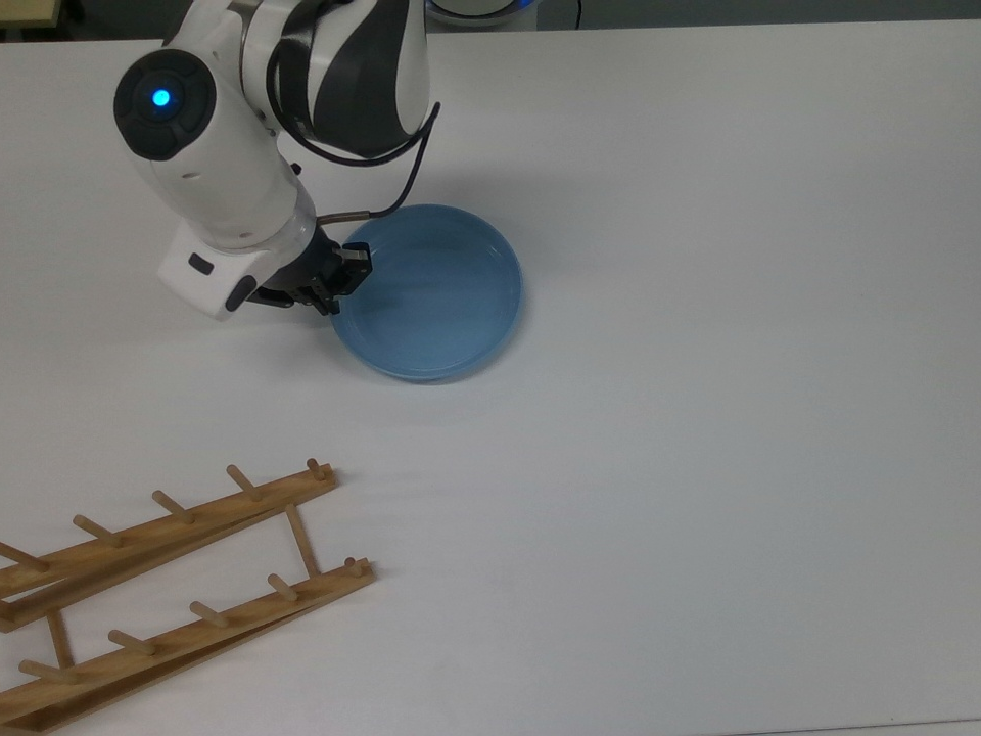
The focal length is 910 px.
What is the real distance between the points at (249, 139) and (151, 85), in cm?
6.6
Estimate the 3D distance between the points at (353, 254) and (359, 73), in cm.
23.9
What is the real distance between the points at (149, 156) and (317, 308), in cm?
33.3
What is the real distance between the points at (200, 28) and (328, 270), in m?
0.25
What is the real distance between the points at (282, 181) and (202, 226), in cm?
6.6
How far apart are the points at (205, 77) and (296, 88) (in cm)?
6.6
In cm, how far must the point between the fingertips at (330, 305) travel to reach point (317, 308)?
1.8
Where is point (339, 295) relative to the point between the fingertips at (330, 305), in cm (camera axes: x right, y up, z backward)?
1.3, 0.8, 1.7
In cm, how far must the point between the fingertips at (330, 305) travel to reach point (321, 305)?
2.8
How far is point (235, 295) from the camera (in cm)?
70.4
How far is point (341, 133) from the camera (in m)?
0.64
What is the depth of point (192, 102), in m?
0.57
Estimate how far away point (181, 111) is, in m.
0.57
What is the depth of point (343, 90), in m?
0.62
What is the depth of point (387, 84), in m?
0.62
